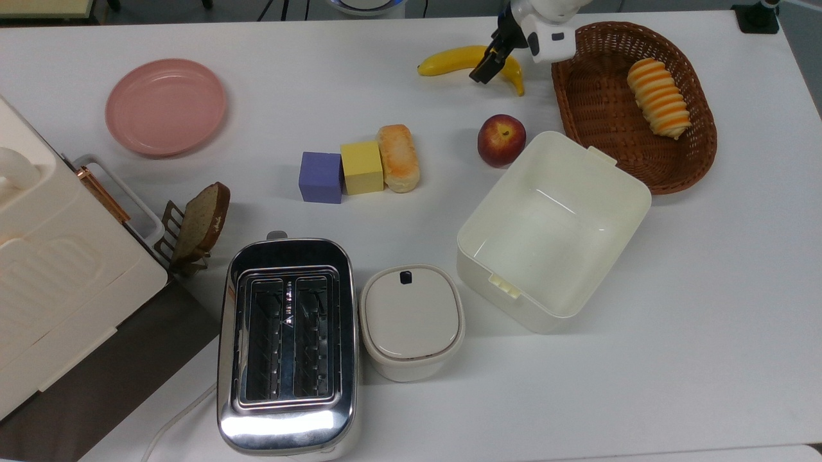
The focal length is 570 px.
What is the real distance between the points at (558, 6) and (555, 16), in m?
0.020
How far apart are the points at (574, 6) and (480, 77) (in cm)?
21.0
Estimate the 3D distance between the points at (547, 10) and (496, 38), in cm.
14.3
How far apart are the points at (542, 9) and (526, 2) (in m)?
0.027
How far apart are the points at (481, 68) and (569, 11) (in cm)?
17.7
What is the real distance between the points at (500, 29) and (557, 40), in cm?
10.5
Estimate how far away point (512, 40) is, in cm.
89.6
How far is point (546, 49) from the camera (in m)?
0.829
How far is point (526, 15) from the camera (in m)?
0.827
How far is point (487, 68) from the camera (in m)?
0.931
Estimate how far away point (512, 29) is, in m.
0.875
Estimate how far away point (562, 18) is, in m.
0.812
